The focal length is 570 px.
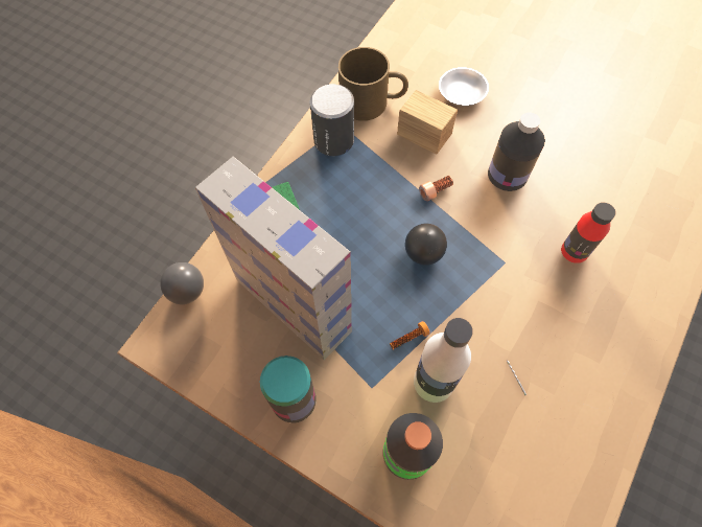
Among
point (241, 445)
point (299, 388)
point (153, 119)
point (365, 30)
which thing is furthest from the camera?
point (365, 30)

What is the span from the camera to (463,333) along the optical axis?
64.3 cm

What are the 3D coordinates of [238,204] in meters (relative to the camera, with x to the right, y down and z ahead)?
(-0.133, -0.070, 0.670)

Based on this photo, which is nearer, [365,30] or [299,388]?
[299,388]

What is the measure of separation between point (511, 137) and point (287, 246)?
45.3cm

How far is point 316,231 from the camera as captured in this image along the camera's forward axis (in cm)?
65.3

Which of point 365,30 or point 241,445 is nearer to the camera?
point 241,445

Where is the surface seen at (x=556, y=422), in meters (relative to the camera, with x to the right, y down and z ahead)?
(0.293, 0.228, 0.826)

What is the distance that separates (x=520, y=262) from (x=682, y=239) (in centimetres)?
27.0

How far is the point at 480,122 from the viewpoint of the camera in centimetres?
106.4

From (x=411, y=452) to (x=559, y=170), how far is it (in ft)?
1.935

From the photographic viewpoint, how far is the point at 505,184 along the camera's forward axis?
3.227 ft

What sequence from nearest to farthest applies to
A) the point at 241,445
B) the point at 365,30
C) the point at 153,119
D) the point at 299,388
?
the point at 299,388 → the point at 241,445 → the point at 153,119 → the point at 365,30

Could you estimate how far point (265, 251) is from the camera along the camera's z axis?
2.137 feet

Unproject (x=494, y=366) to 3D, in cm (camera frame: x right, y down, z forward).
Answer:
(21.5, 15.4, 86.2)

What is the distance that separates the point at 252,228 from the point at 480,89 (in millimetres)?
630

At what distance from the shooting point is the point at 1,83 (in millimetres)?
2090

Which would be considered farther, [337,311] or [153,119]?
[153,119]

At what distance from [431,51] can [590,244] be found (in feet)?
1.691

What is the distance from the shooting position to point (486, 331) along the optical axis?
0.886 m

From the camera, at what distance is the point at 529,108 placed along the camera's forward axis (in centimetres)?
107.8

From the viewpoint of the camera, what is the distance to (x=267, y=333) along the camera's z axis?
2.910 feet

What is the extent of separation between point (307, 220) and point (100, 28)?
200.7cm
